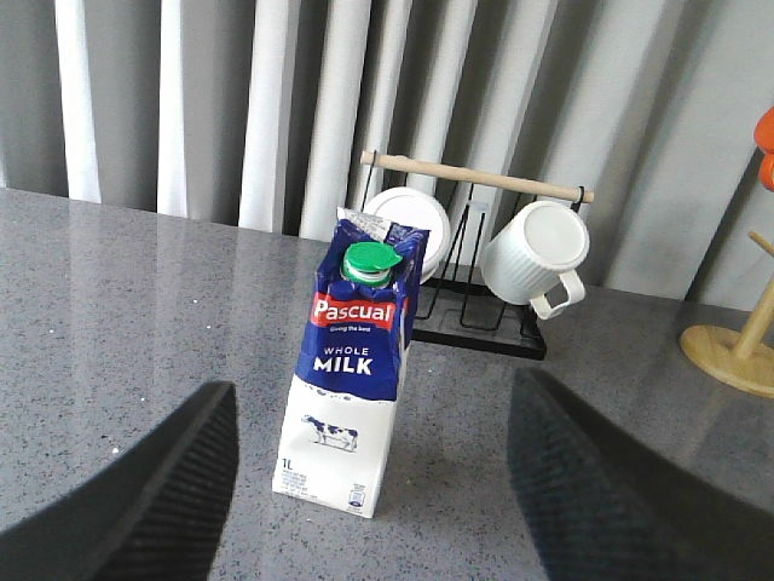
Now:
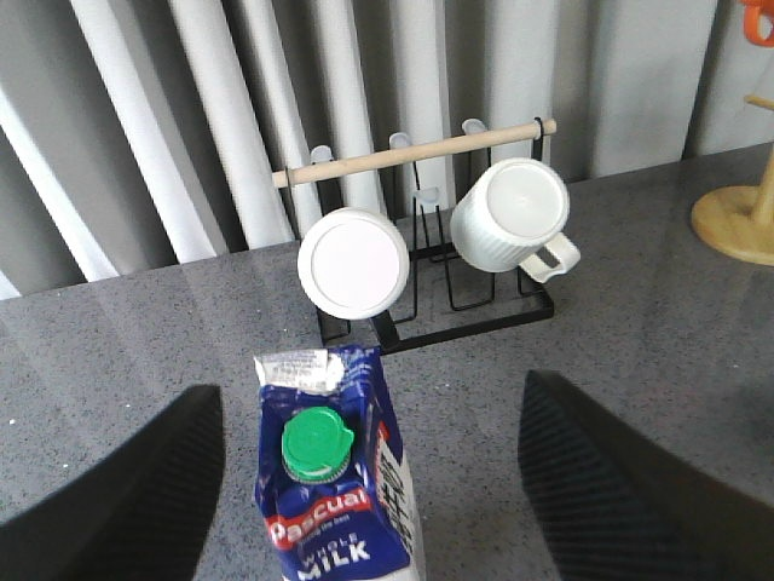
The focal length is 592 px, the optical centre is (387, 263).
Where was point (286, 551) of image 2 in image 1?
[319, 328]
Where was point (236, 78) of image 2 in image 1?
[355, 88]
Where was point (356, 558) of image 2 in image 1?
[359, 371]
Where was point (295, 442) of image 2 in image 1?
[356, 251]
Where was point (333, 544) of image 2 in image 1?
[349, 349]
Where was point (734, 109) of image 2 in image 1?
[737, 273]
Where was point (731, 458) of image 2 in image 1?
hidden
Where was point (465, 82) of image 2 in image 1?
[525, 165]
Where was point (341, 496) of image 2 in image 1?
[373, 307]
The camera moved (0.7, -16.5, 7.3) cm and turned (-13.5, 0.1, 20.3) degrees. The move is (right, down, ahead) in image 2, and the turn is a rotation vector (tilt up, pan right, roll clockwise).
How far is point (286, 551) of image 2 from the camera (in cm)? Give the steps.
In image 1: (319, 328)
Lens distortion: small
Without the rotation = (319, 328) rotated by (13.5, -0.1, -20.3) degrees = (320, 211)
Shift in y = 211 - 551 = -340 px
Pixels from centre = 211 - 263 = -52 px
Depth = (focal length · move down - pixels from centre · move ahead) / shift = (592 · (-16.5) - (-52) · 7.3) / (-340) = (-9768 - (-379.6)) / (-340) = -9388.4 / (-340) = 27.6 cm
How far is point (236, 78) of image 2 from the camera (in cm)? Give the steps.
In image 1: (355, 88)
Lens distortion: small
Without the rotation = (355, 88) rotated by (13.5, -0.1, -20.3) degrees = (260, -50)
Shift in y = -50 - 78 = -128 px
Pixels from centre = -50 - 263 = -313 px
Depth = (focal length · move down - pixels from centre · move ahead) / shift = (592 · (-16.5) - (-313) · 7.3) / (-128) = (-9768 - (-2284.9)) / (-128) = -7483.1 / (-128) = 58.5 cm
